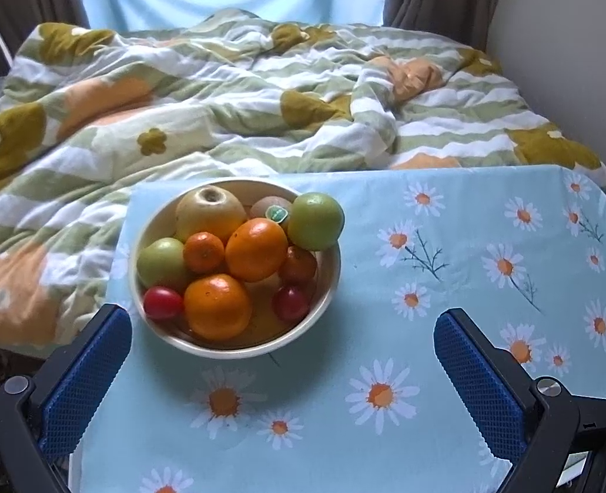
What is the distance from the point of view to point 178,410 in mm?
275

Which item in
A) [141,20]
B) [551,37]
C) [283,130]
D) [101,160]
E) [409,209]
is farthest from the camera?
[141,20]

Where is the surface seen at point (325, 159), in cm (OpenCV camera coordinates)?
(4.1, -15.8, 64.7)

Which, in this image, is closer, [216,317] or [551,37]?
[216,317]

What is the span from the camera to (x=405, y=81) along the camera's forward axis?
883 millimetres

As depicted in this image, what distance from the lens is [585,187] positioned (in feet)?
1.46

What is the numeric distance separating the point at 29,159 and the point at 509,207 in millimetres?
961

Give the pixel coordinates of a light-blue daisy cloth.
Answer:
[464,305]

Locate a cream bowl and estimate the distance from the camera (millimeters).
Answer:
(325,299), 306 millimeters

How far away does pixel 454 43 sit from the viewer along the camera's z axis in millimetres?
1142

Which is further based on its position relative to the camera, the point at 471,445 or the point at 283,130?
the point at 283,130

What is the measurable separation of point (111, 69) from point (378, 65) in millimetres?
708

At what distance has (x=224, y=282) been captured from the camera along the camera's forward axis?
290mm

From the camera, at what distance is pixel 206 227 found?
0.32 m

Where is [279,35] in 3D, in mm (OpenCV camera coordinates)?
(-72, -689, 1045)

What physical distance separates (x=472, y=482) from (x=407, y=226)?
0.926 ft

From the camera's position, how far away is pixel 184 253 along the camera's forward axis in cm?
30.0

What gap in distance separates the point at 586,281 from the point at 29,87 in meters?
1.29

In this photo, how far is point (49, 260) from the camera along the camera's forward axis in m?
0.56

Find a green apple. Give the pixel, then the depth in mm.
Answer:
(315, 220), 315 mm
